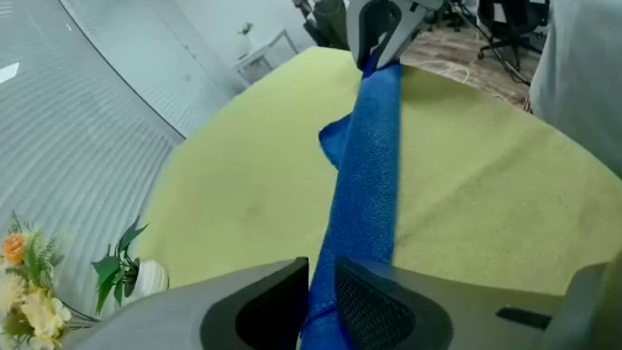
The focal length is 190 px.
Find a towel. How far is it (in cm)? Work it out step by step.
Location: (360, 181)
Edge pixels: (325, 238), (394, 245)
Span in pixels = √((394 − 325)² + (245 − 238)²) = 69 px
Actual span ≈ 4.3 cm
Depth = focal length × actual span ÷ span in pixels = 190 × 4.3 ÷ 69 = 11.8 cm
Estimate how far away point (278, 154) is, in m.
0.226
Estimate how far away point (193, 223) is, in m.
0.221
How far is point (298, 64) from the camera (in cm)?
46.0
